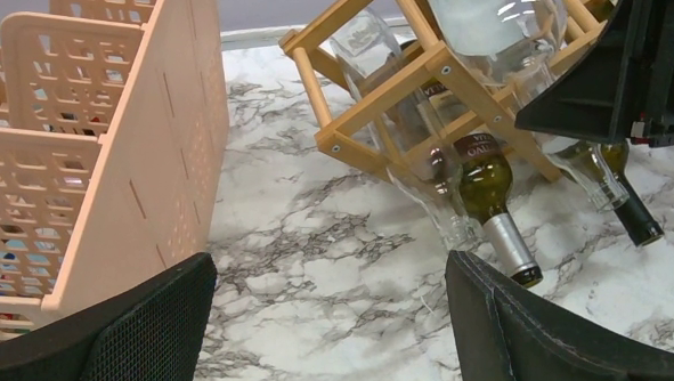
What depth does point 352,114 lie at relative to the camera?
38.6cm

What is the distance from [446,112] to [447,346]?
0.742 ft

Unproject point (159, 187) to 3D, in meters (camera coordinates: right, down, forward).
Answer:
(-0.114, -0.002, 0.320)

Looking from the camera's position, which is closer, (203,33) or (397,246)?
(203,33)

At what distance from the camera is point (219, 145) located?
543 millimetres

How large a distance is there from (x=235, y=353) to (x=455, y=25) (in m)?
0.348

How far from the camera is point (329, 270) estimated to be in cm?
50.7

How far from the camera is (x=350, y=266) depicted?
513 millimetres

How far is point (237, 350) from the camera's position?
0.454 meters

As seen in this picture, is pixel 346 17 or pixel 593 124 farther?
pixel 346 17

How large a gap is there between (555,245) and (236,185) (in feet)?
1.208

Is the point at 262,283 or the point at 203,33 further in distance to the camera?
the point at 262,283

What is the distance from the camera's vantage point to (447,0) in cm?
42.8

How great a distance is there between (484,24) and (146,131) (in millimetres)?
285

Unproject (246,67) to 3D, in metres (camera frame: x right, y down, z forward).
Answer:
(-0.117, -0.160, 0.652)

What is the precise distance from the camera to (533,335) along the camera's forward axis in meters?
0.083

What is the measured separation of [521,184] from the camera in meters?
0.598

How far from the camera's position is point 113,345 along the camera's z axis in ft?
0.280

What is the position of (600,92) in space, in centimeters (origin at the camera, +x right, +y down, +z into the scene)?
(16.8, -6.2, 30.9)

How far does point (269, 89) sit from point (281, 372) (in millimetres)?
351

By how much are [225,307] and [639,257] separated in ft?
1.539

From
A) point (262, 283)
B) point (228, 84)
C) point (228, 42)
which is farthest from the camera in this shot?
point (228, 42)

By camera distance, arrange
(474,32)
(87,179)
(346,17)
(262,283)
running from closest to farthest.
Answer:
(87,179) < (474,32) < (346,17) < (262,283)
